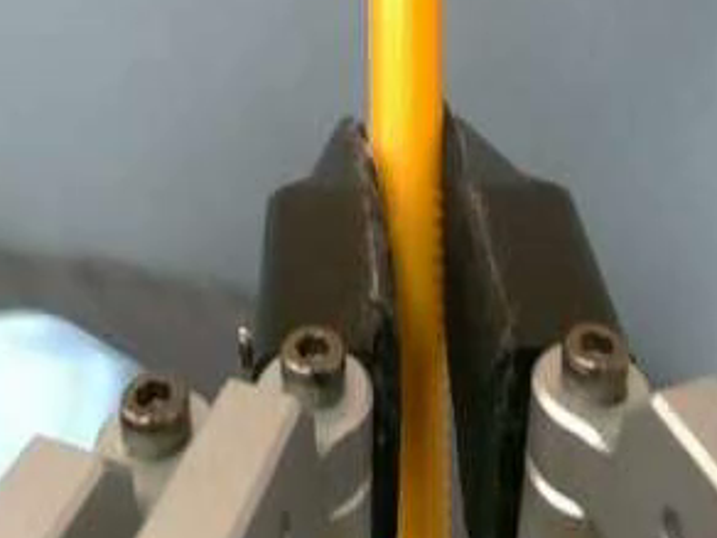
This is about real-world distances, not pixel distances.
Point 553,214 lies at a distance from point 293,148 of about 16.8 in.
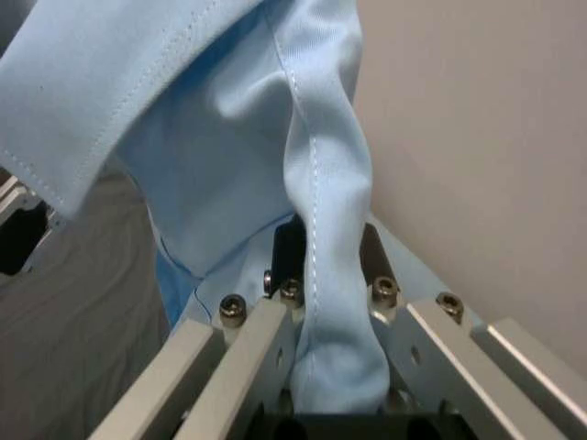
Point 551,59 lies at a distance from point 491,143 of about 4.5 in.
